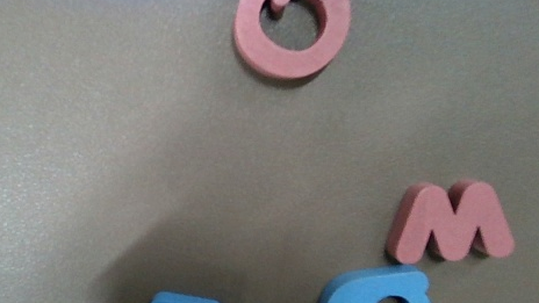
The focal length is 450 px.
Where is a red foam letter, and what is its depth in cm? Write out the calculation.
Location: (464, 217)
Endpoints: (392, 224), (505, 218)
Size in the image = √((505 - 392)² + (224 - 218)²) = 113 px
True size ≈ 3.2 cm
Depth = focal length × true size / size in the image = 450 × 3.2 / 113 = 12.7 cm
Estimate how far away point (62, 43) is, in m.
0.136
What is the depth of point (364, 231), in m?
0.144
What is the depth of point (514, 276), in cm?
14.5
